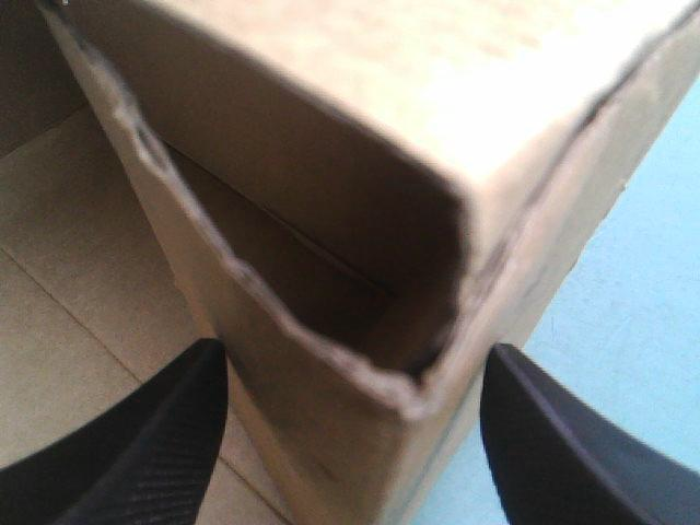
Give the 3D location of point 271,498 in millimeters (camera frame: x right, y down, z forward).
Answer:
(-30, 101, 210)

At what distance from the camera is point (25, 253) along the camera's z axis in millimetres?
268

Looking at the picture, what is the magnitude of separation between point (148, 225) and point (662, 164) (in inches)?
11.31

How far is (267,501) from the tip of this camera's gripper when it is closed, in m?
0.116

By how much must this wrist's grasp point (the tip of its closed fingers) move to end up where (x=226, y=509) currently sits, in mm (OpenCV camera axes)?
(-47, 71, 84)

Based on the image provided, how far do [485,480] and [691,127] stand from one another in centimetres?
25.1

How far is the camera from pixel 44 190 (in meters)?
0.288

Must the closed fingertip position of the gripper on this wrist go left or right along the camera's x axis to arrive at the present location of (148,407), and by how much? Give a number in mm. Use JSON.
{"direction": "left", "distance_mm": 34}

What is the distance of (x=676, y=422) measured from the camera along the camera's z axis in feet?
0.765

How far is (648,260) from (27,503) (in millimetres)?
287

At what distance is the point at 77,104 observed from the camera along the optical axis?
317 millimetres

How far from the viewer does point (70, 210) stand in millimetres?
282

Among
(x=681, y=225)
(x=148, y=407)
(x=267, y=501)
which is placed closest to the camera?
(x=148, y=407)

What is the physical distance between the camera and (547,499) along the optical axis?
0.285ft

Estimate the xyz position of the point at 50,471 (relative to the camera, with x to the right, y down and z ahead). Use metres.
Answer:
(-0.038, 0.030, 0.069)

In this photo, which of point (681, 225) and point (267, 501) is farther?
point (681, 225)

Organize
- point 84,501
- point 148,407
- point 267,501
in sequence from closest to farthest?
1. point 84,501
2. point 148,407
3. point 267,501

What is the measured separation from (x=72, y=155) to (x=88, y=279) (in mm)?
82

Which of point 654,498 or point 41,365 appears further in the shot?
point 41,365

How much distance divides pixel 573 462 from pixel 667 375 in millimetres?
203

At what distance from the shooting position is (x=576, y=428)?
0.085 m

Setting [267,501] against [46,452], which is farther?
[267,501]

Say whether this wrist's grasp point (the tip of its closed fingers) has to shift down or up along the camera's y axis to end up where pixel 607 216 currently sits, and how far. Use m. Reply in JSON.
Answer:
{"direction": "up", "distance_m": 0.043}

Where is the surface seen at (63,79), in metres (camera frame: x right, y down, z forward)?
(-0.158, -0.088, 0.304)

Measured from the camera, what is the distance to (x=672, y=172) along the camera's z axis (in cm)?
31.0

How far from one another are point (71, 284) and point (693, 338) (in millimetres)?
294

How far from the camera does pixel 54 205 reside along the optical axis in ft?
0.930
